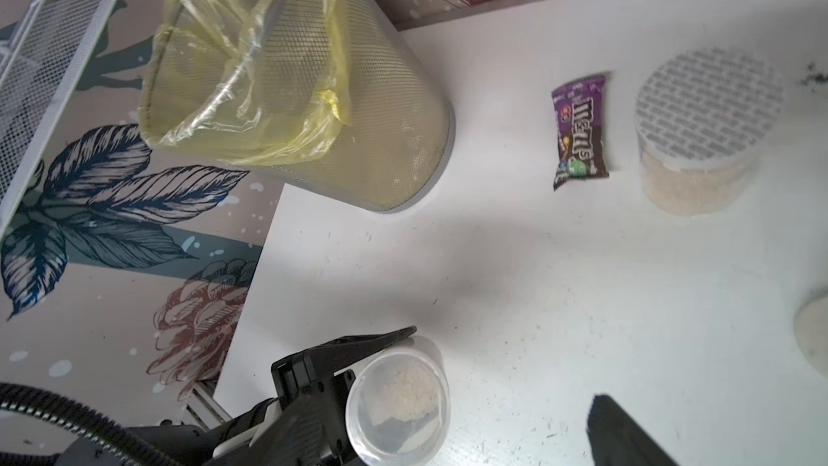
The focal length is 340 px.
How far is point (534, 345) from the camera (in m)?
0.365
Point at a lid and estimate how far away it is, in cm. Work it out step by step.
Pixel: (712, 97)
Endpoints: (709, 48), (709, 167)
Apparent size = 167 - 48 = 119 px
Real size: about 8.3 cm
Depth = focal length * real size / apparent size = 340 * 8.3 / 119 = 23.7 cm
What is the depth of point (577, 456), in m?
0.319
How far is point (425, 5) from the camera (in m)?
0.615
